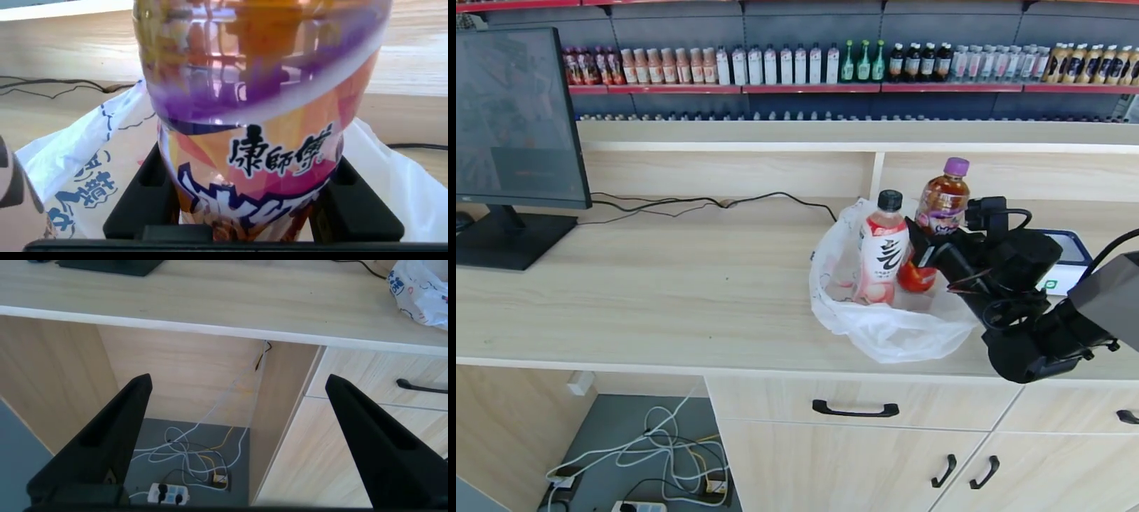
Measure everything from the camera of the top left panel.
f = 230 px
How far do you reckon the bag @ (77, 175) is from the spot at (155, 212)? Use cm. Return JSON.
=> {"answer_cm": 12.0}
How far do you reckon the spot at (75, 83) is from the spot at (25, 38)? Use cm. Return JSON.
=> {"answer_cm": 15.2}
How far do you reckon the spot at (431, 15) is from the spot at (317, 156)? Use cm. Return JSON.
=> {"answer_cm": 31.8}
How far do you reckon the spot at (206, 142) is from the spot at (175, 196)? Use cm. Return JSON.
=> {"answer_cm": 3.4}
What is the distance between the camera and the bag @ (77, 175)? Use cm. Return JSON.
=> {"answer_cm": 15.9}
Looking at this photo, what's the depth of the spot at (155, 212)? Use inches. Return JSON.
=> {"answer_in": 2.8}
